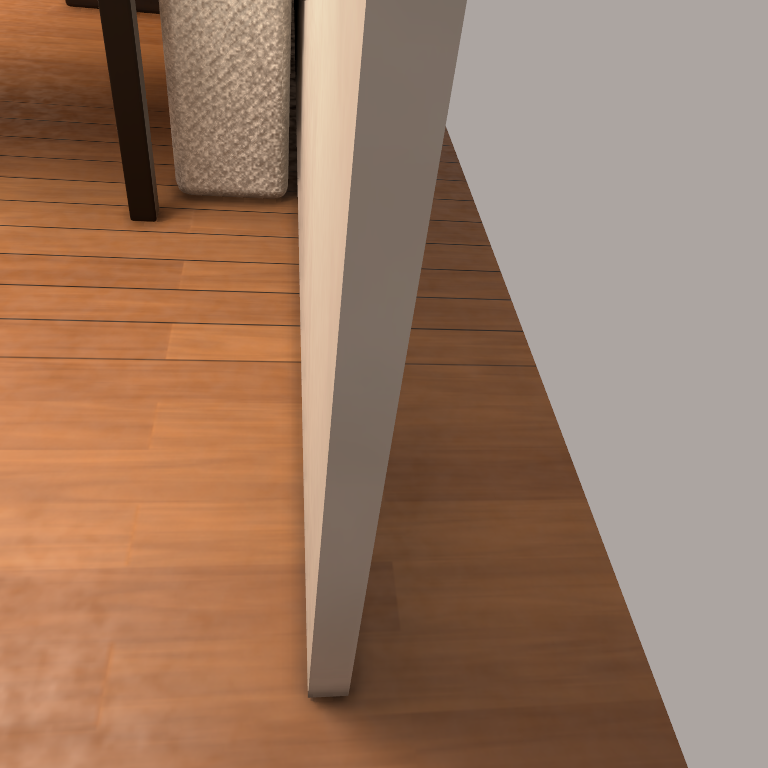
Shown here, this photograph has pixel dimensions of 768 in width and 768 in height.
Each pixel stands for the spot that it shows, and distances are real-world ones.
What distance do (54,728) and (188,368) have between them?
2.481 feet

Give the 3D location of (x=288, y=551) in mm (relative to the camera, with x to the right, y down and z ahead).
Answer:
(-165, 290, 1238)

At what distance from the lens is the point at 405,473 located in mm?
1396

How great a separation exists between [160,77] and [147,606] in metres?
2.21

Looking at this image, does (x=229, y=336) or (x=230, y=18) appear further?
(x=230, y=18)

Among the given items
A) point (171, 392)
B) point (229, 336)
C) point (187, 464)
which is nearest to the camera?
point (187, 464)

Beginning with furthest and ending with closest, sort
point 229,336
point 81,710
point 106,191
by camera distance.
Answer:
point 106,191, point 229,336, point 81,710

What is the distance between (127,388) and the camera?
148.3 cm

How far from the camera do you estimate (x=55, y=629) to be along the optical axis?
1092mm

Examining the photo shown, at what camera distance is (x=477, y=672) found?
1115 millimetres

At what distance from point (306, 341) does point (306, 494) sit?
0.28 meters

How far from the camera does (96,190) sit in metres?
2.04

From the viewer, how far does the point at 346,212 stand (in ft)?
1.74

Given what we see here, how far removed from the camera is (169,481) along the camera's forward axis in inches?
51.97

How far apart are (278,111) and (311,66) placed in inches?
28.75

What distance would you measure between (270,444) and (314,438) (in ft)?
1.55

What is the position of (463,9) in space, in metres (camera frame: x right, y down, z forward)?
(0.048, -0.224, 0.428)

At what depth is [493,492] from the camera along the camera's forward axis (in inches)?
54.52

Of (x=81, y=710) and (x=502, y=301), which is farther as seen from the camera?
(x=502, y=301)

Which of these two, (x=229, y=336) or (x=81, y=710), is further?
(x=229, y=336)

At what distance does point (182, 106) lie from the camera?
1.88m

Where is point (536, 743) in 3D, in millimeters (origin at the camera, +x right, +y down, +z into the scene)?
(223, 526, 1046)

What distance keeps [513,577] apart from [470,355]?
594 mm
